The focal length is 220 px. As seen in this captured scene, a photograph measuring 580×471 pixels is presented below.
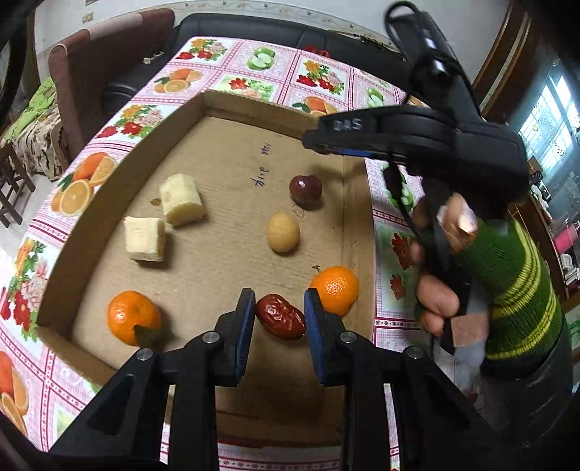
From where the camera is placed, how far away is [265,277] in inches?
6.29

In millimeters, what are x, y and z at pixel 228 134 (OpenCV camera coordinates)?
(-59, -121, 238)

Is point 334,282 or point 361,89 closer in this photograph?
point 334,282

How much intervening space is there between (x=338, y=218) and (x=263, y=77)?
0.991 ft

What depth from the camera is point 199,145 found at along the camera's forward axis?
0.218 metres

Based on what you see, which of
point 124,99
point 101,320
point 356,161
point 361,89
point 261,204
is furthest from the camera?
point 124,99

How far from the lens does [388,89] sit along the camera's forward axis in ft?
1.284

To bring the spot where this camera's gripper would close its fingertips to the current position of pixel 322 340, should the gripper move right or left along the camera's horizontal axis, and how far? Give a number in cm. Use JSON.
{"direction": "right", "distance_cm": 1.7}

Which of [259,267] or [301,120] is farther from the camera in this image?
[301,120]

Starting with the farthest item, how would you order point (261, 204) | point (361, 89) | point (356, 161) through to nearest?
point (361, 89)
point (356, 161)
point (261, 204)

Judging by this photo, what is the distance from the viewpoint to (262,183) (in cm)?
20.7

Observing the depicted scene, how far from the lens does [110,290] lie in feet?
0.411

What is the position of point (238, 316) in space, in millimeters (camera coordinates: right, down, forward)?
(-18, 35, 93)

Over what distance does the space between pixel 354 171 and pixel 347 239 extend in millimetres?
83

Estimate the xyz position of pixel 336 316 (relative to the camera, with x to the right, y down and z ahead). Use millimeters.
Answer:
(26, 35, 94)

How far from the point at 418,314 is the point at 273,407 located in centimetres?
11.6

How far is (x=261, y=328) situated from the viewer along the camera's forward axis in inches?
5.52

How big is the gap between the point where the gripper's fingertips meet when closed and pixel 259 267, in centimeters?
3.7

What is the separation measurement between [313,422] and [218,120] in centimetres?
32.5

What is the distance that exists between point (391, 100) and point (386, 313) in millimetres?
460

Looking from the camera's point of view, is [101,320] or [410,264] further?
[410,264]

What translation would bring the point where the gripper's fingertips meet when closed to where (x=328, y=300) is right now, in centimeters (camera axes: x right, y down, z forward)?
(3.1, 0.5, 0.4)

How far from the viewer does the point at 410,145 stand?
80 mm

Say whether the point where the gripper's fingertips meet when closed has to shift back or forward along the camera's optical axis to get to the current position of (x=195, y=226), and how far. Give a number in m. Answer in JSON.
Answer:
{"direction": "forward", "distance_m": 0.037}

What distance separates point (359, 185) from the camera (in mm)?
206

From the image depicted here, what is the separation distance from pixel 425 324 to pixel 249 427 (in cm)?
12.9

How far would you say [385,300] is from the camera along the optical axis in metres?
0.178
